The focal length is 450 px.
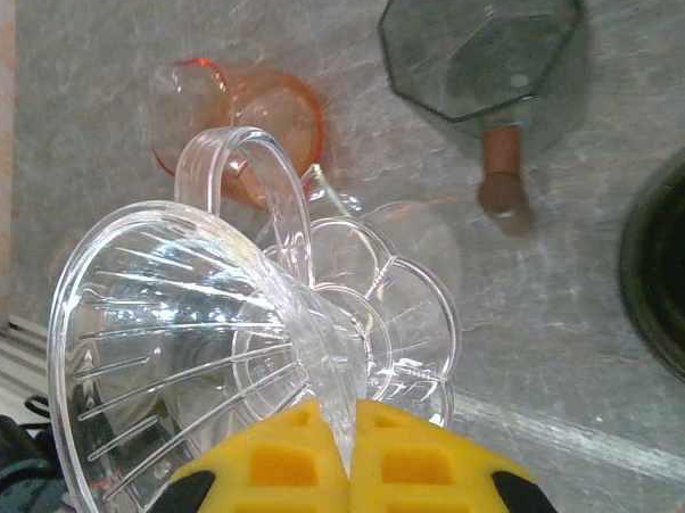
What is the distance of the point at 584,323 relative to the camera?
24.7 cm

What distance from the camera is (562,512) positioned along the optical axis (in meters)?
0.26

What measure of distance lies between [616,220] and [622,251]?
18 millimetres

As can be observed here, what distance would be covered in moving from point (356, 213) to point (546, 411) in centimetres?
17.5

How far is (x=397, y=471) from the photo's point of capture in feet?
0.23

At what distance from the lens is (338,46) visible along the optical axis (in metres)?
0.32

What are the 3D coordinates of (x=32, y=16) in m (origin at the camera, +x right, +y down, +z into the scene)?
(-0.365, -0.283, 0.526)

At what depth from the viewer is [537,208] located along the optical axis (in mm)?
257

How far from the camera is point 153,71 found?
422 millimetres

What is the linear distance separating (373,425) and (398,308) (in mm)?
213

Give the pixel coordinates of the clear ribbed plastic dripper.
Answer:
[199,327]

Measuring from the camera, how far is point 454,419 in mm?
288

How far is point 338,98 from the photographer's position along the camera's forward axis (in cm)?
32.1

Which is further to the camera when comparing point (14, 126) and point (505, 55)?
point (14, 126)

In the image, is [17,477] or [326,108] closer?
[326,108]

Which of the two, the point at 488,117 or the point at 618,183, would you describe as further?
the point at 618,183

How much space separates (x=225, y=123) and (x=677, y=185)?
31.9 cm

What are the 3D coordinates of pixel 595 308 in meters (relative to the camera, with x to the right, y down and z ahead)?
(0.141, 0.029, 0.244)
